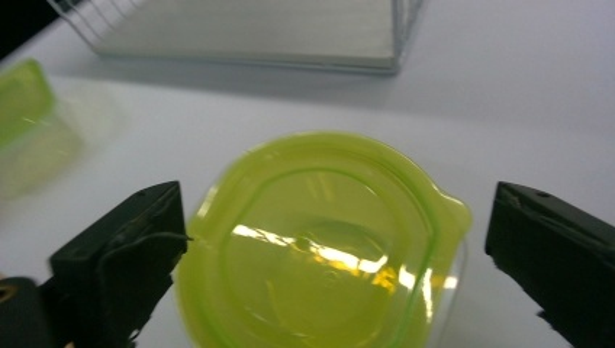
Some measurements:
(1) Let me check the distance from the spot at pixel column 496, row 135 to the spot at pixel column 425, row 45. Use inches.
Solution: 4.2 in
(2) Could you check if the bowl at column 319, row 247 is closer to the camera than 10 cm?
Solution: No
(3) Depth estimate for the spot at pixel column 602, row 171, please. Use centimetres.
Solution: 16.8 cm
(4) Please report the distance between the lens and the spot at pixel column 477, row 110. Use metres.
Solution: 0.210 m
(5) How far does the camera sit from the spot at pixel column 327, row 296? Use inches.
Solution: 5.8 in
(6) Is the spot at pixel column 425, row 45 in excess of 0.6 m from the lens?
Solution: No
